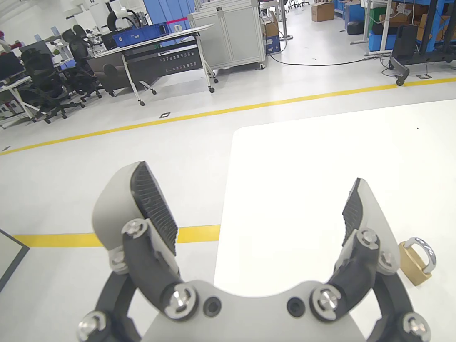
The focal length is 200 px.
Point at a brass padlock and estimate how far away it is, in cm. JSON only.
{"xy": [414, 268], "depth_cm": 22.3}
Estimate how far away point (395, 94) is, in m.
1.826
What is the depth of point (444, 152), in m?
0.359
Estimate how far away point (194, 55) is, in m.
2.536
